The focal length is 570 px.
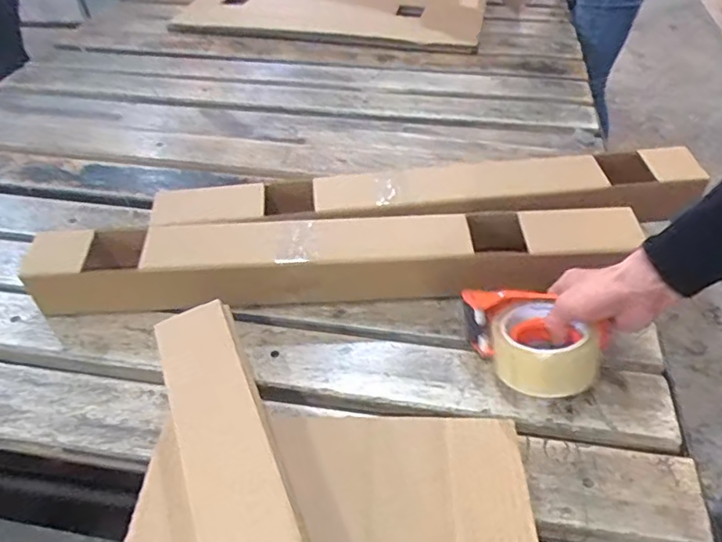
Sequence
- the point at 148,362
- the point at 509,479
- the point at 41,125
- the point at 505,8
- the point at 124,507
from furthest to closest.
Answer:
the point at 505,8 → the point at 41,125 → the point at 124,507 → the point at 148,362 → the point at 509,479

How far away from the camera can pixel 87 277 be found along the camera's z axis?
62.8 centimetres

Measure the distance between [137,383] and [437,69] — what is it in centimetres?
84.3

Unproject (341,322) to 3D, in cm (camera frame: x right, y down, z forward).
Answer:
(-2.3, 6.2, 67.9)

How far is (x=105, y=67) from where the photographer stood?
115.8cm

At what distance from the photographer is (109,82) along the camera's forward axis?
1116 millimetres

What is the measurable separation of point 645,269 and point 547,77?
2.337 ft

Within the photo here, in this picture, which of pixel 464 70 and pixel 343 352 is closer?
pixel 343 352

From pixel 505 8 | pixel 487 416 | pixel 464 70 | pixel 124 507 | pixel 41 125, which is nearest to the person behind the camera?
pixel 487 416

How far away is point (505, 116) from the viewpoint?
100.0 centimetres

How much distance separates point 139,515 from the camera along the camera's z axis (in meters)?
0.49

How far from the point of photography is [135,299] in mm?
663

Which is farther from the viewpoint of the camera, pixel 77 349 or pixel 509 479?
pixel 77 349

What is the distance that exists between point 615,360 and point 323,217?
0.37 meters

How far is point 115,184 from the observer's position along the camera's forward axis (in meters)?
0.87

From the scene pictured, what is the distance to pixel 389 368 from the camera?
623 mm

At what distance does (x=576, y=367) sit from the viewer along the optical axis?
553mm

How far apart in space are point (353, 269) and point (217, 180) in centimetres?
33.5

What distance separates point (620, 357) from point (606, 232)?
0.16 m

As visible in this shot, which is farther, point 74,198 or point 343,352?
point 74,198

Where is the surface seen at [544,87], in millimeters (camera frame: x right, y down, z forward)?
(346, -348, 1073)

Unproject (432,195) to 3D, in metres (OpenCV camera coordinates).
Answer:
(0.090, -0.096, 0.717)

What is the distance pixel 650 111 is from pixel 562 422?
1892 mm
